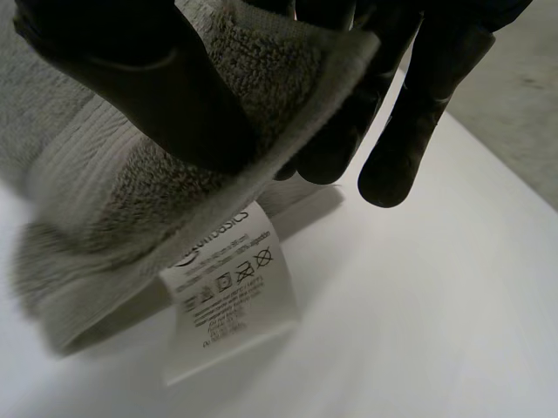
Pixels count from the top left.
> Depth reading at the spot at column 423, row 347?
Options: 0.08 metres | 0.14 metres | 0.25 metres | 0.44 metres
0.25 metres
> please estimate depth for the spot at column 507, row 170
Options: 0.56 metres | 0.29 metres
0.56 metres
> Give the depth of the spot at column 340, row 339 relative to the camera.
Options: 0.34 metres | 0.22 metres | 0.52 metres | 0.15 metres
0.22 metres
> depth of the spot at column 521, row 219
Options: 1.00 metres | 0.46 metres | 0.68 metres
0.46 metres
